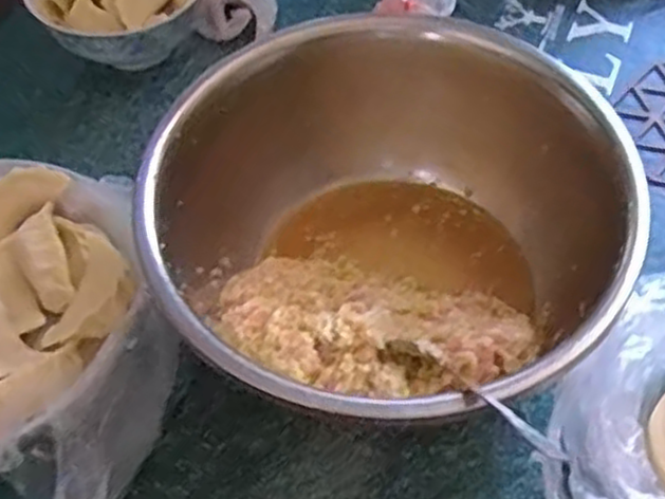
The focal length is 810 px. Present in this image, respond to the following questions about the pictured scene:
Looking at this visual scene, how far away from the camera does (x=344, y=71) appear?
497 millimetres

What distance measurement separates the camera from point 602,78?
23.62 inches

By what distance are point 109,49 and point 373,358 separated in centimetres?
30.2

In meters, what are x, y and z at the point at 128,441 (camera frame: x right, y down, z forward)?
(-0.098, 0.095, 0.413)

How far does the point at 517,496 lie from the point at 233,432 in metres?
0.160

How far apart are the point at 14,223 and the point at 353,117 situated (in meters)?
0.213

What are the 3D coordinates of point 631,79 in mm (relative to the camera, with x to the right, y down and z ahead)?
(230, -129, 600)

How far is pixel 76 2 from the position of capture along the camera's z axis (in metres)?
0.607

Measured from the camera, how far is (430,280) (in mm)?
504

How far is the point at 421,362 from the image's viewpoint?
0.412 meters

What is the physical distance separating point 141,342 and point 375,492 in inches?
5.78

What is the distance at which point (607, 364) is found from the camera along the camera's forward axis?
1.315 ft

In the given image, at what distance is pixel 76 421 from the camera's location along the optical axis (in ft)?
1.346

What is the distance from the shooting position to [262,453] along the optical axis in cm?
44.9

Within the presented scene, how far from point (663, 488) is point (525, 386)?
11.8cm

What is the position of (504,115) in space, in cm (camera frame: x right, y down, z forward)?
(10.9, -8.3, 49.5)

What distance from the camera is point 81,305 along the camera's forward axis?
1.560ft
